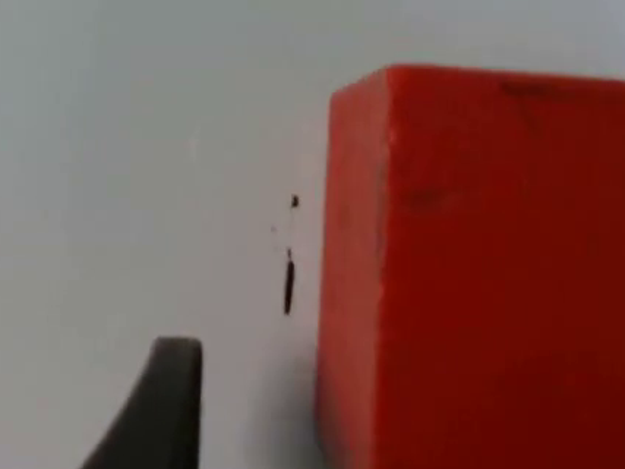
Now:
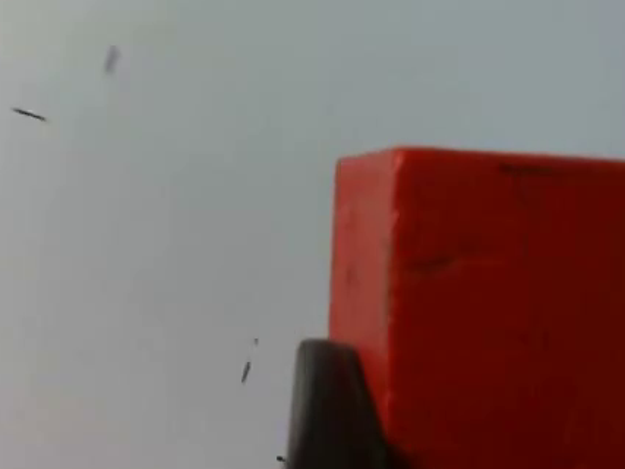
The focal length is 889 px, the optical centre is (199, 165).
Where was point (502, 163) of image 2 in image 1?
on the gripper
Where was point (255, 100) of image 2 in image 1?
out of view
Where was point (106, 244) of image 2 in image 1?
out of view
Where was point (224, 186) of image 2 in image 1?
out of view
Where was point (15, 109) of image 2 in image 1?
out of view
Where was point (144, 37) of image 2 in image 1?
out of view
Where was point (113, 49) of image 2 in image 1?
out of view
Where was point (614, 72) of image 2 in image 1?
out of view
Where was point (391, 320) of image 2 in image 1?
on the gripper
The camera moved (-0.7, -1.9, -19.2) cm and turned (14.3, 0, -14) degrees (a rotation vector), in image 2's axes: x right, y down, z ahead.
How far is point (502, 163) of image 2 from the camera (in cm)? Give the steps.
Same point in image 1: it moves with the camera, so can't triangulate
Depth ≈ 9.2 cm
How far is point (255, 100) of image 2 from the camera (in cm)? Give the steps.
Same point in image 1: out of view, so can't triangulate
Depth ≈ 34.6 cm
